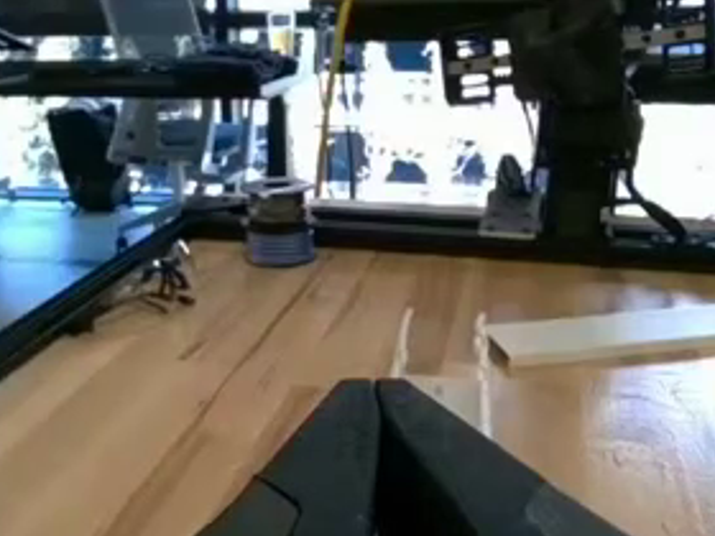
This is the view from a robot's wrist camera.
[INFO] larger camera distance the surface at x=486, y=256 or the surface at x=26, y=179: the surface at x=26, y=179
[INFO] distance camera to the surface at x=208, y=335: 62 centimetres
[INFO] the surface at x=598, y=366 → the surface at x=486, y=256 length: 23 centimetres
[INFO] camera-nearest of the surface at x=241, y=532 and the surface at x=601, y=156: the surface at x=241, y=532
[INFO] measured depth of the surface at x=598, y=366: 55 centimetres
